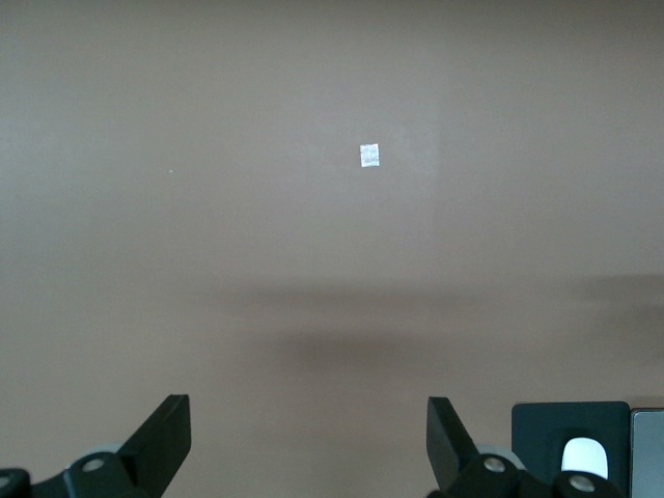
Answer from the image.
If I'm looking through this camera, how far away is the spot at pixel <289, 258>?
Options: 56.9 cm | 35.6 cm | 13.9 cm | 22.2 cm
56.9 cm

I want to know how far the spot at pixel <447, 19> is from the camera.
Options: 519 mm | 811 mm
519 mm

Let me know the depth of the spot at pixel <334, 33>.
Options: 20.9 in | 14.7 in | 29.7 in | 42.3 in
20.9 in

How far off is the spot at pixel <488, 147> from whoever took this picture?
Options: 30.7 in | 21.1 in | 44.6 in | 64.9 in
21.1 in

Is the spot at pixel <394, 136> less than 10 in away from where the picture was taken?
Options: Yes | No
No

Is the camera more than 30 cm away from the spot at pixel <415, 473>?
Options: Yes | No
Yes

